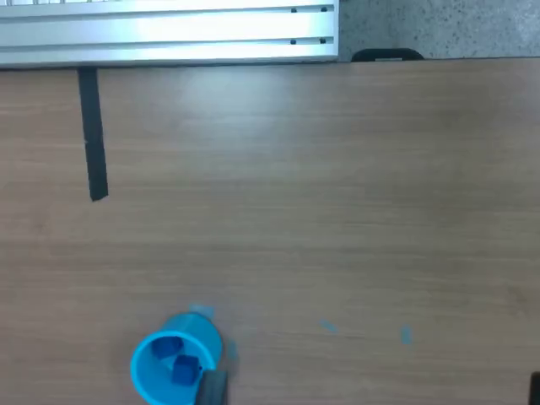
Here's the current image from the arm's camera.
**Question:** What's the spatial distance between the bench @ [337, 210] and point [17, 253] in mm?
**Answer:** about 409 mm

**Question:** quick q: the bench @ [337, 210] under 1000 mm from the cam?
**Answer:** yes

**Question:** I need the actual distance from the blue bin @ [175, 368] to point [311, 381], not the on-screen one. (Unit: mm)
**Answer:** about 171 mm

